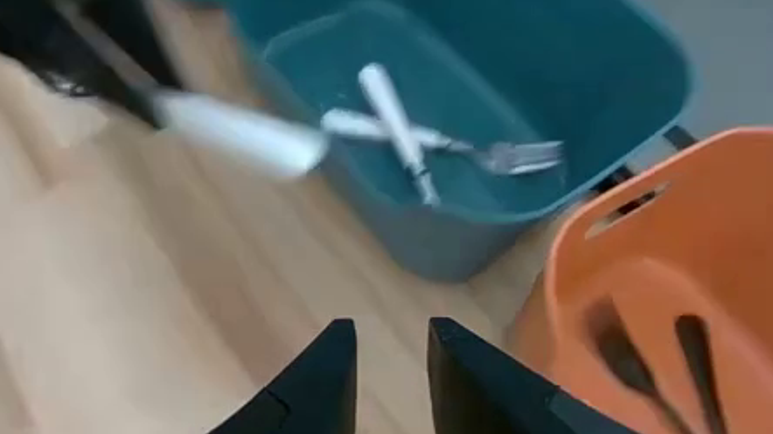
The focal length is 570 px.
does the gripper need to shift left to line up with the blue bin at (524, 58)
no
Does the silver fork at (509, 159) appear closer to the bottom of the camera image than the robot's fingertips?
No.
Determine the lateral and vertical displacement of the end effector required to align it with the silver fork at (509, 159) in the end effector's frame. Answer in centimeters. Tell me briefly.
Move 10.8 cm to the right and 3.2 cm down.
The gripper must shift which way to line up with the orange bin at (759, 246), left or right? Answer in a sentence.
Compared with the jaws, the orange bin at (759, 246) is off to the right.
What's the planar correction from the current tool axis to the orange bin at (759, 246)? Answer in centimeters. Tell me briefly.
You'd move 23.4 cm to the right and 6.2 cm down.
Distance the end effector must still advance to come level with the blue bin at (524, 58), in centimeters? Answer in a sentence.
For the fingertips to be even with the blue bin at (524, 58), the arm must advance 32.3 cm.
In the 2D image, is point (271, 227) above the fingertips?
Yes.
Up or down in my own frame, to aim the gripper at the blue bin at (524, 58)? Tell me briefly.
Go up.
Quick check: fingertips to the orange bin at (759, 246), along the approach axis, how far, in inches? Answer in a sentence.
To be level with the orange bin at (759, 246), the gripper must still advance 8.3 in.
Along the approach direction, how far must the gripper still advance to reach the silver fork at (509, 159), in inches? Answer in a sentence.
The forward offset of the silver fork at (509, 159) from the gripper's fingertips along the approach axis is 12.1 in.
